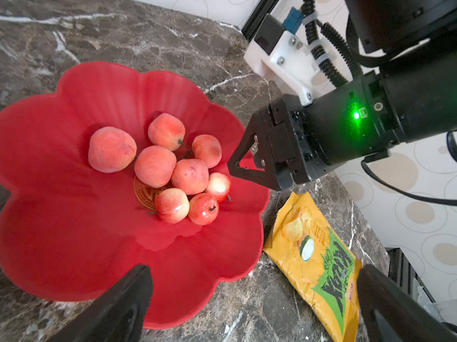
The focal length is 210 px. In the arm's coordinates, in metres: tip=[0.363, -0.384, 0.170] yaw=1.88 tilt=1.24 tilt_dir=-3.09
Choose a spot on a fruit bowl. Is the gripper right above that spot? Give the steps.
Fruit bowl: at (53, 229)
Spot straight below the gripper: (167, 303)
Offset right in the picture: about -0.092 m
Offset up in the picture: about 0.039 m
Picture right, in the arm's axes = (cos(yaw), sin(yaw)) = (cos(1.88), sin(1.88)) = (-0.304, 0.953)
Picture up, in the arm's axes = (-sin(yaw), cos(yaw)) = (-0.953, -0.304)
Move = offset right * picture right + offset up * picture up = -0.092 * (-0.304, 0.953) + 0.039 * (-0.953, -0.304) = (-0.009, -0.100) m
Target = tip + move = (0.363, -0.384) + (-0.009, -0.100) = (0.354, -0.484) m
Distance to move = sqrt((-0.009)^2 + (-0.100)^2) = 0.100 m
Lined up (within 0.02 m)? 0.100 >= 0.02, so no
